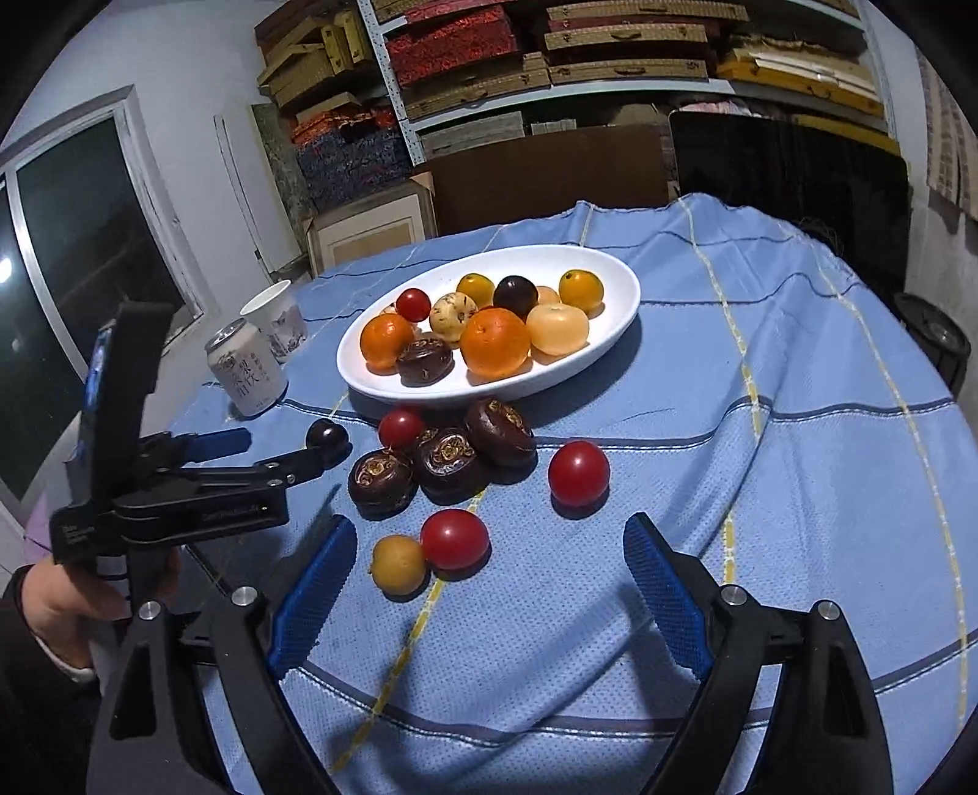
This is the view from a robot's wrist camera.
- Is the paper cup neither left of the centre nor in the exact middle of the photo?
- no
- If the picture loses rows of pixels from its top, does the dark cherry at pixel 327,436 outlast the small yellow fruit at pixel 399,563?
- no
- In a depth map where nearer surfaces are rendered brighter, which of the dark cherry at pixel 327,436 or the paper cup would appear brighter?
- the dark cherry
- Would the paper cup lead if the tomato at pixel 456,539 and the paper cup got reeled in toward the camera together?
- no
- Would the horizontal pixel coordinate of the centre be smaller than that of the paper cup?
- no
